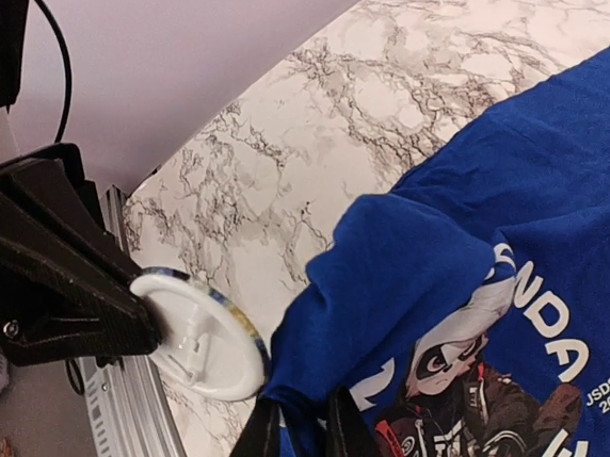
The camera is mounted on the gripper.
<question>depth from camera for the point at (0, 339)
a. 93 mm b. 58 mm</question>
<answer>a</answer>
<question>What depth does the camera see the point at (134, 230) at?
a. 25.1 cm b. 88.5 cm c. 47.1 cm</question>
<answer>c</answer>
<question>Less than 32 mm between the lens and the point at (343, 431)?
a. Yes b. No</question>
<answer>b</answer>
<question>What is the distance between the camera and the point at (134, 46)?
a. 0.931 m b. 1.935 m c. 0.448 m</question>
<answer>c</answer>
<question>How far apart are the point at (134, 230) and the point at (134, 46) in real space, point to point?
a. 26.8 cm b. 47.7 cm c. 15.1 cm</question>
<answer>a</answer>
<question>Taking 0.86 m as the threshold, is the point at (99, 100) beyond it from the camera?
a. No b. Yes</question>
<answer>a</answer>
